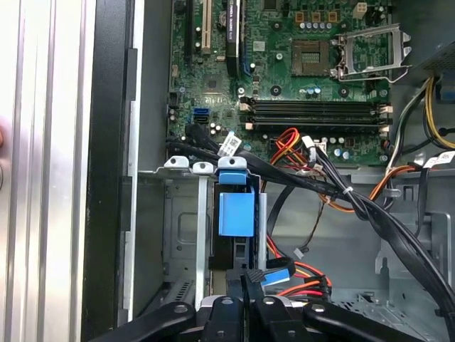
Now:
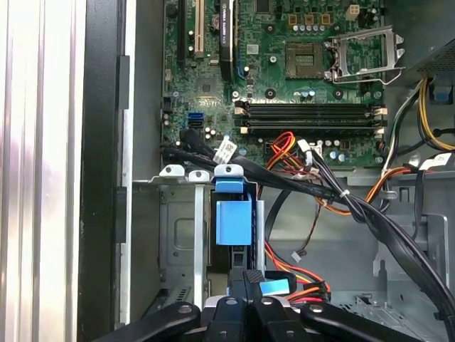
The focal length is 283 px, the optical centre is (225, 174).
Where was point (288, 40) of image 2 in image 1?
[294, 38]
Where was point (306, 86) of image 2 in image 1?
[311, 83]
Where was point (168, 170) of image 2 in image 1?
[173, 161]
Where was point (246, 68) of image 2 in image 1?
[252, 65]
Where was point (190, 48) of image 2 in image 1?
[197, 45]
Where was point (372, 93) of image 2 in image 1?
[378, 91]
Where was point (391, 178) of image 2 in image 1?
[395, 176]
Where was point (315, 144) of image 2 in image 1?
[319, 141]
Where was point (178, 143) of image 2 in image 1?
[183, 138]
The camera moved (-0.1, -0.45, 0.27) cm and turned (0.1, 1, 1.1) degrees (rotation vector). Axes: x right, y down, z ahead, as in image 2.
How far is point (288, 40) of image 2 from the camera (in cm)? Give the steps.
Same point in image 1: (294, 38)
Lens distortion: small
With the camera's turn undone = (294, 38) rotated by (-0.1, -1, -1.1) degrees = (286, 38)
Disparity in x = 286 − 288 = -2 px, too small to triangulate
Estimated depth ≈ 31.6 cm
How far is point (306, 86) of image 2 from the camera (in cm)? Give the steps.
Same point in image 1: (311, 83)
Lens distortion: small
With the camera's turn undone = (311, 83) rotated by (-0.1, -1, -1.1) degrees = (304, 82)
Disparity in y = 82 − 86 = -4 px, too small to triangulate
Estimated depth ≈ 31.4 cm
